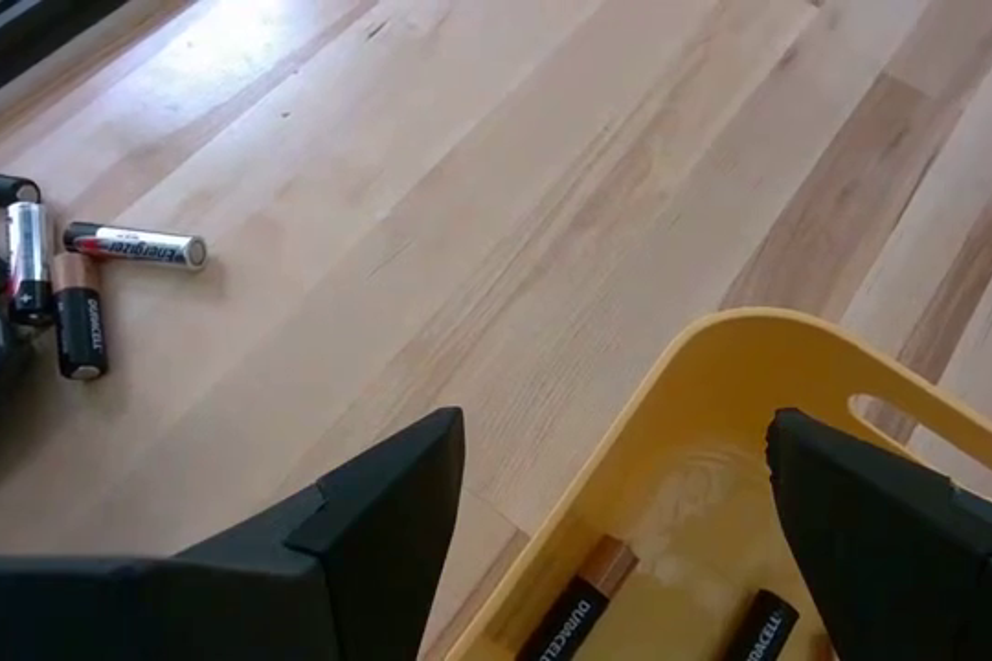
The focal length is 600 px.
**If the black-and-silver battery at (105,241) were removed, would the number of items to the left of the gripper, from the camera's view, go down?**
yes

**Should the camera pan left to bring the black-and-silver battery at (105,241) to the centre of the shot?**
yes

